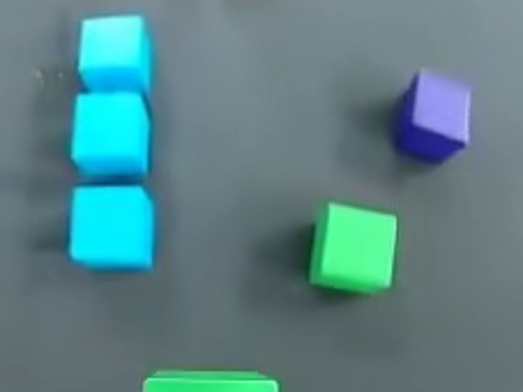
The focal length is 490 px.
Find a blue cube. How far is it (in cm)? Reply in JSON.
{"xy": [109, 220], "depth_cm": 20.0}
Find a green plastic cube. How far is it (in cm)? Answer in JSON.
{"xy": [355, 238], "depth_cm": 19.5}
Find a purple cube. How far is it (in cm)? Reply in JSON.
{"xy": [431, 123], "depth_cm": 20.1}
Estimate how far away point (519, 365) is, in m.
0.21
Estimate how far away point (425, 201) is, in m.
0.23
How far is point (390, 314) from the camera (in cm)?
21.8
